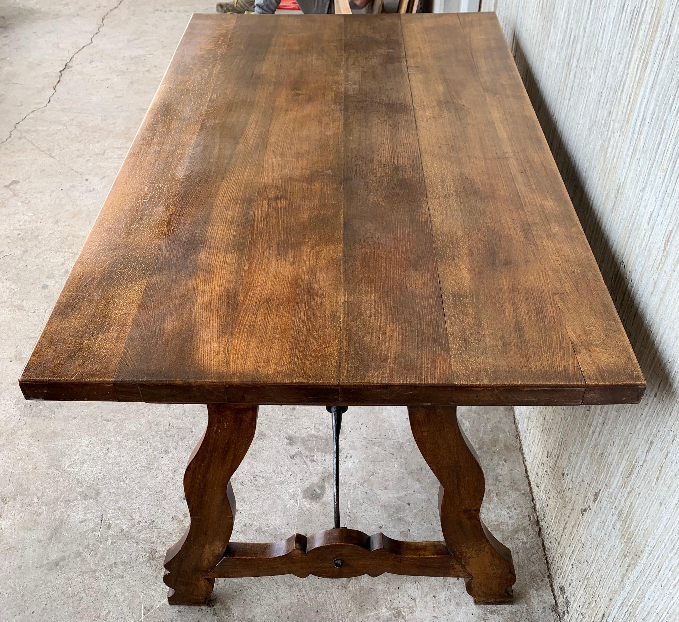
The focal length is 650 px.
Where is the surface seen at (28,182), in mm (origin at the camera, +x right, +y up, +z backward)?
(-1342, 555, -2795)

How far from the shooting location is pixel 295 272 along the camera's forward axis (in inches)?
41.8

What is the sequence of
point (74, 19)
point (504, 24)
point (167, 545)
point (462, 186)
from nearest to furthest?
point (462, 186)
point (167, 545)
point (504, 24)
point (74, 19)

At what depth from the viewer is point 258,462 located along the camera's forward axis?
67.4 inches

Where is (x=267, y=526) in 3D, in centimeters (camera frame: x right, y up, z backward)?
(-17, -52, -156)

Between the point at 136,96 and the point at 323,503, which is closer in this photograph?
the point at 323,503

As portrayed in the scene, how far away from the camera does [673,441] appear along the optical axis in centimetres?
92

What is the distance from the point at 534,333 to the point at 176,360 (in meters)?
0.52

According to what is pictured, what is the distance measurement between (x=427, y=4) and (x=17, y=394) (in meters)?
2.90

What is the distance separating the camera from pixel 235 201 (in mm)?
1230

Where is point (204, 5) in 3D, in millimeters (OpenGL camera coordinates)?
(-965, 2187, -4648)

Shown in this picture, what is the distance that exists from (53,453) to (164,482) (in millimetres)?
329

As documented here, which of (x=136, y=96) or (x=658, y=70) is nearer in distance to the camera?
(x=658, y=70)

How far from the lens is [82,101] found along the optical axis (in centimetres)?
339

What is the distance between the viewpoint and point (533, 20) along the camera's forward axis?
173 cm

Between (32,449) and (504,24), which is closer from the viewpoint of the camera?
(32,449)

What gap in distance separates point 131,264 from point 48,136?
239 cm

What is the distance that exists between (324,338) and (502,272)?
1.06 feet

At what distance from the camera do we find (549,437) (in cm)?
149

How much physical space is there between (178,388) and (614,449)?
0.75 metres

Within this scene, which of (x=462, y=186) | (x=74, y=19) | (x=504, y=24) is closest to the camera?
(x=462, y=186)

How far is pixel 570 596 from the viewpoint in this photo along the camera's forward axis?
133 cm

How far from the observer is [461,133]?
1.42m
